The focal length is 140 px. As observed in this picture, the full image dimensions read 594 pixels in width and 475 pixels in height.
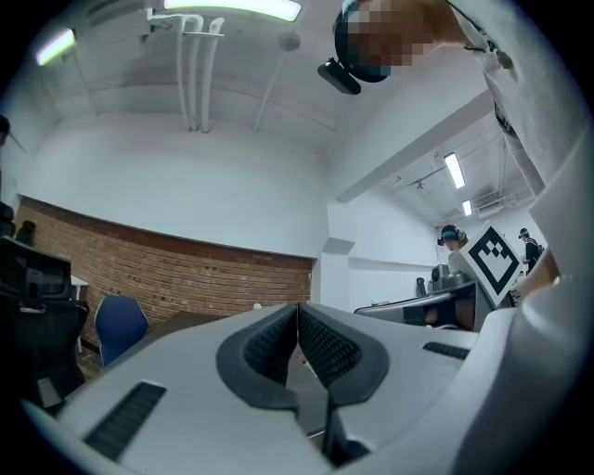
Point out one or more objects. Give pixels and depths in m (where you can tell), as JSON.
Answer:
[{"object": "blue chair", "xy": [120, 327]}, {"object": "brick wall", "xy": [186, 270], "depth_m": 1.373}]

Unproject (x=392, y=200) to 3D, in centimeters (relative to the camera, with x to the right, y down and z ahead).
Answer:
(263.1, -88.7, 343.3)

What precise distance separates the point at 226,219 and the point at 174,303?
118.2cm

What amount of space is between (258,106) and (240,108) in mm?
303

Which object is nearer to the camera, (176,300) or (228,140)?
(176,300)

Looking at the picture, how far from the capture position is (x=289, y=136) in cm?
234.6

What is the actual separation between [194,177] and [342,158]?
7.158 ft

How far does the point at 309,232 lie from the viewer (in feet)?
6.718

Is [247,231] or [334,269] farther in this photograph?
[334,269]

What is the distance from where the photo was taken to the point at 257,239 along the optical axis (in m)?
1.710

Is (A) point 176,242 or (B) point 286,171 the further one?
(B) point 286,171

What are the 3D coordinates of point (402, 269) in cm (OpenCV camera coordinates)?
(274.8, 96.1, 313.0)

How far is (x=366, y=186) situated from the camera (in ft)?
5.878

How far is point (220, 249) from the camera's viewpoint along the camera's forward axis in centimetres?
161.8

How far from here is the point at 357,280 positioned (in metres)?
2.414

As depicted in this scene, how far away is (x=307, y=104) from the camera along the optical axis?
187.1 centimetres

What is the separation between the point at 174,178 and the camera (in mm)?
1420

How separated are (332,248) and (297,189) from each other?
1.049 meters
